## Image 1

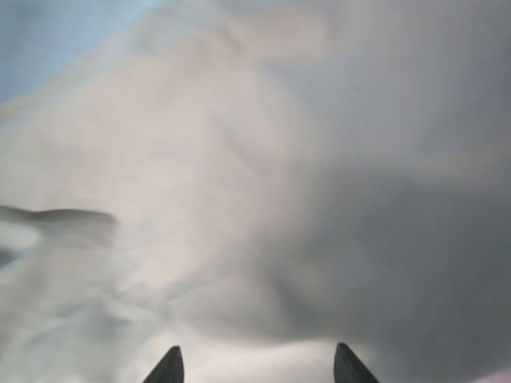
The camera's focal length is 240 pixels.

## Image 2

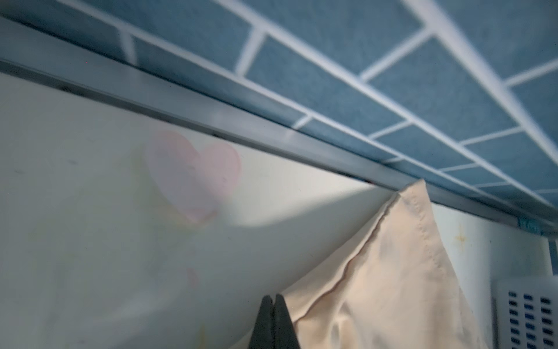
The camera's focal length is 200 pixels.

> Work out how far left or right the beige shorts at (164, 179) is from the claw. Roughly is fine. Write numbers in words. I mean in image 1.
left by sixty-six millimetres
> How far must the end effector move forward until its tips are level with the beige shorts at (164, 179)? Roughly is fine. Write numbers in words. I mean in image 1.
one hundred eighteen millimetres
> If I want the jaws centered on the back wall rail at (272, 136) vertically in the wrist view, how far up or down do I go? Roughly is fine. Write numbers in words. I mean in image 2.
up by fifty-four millimetres
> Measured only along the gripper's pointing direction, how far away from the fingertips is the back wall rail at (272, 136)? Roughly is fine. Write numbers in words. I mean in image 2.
ninety millimetres
